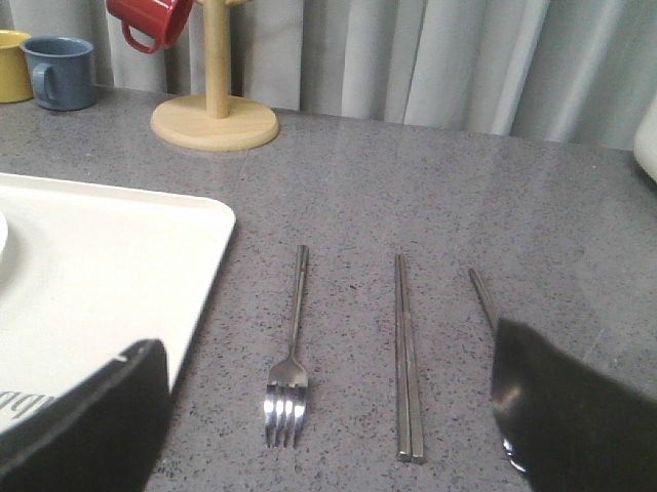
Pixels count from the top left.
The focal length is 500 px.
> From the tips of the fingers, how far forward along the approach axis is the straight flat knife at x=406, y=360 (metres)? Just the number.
0.187
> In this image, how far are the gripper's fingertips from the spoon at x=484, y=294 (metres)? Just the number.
0.308
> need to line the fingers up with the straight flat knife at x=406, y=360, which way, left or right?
right
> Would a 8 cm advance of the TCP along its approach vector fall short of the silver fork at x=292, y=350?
yes
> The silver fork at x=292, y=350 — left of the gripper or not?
yes
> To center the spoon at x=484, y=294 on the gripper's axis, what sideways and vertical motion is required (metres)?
0.120 to the right / 0.114 down
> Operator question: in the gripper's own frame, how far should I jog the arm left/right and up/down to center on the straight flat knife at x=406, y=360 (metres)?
0.049 to the right / 0.125 down
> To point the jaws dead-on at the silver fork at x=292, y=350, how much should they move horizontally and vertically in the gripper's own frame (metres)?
0.026 to the left / 0.115 down
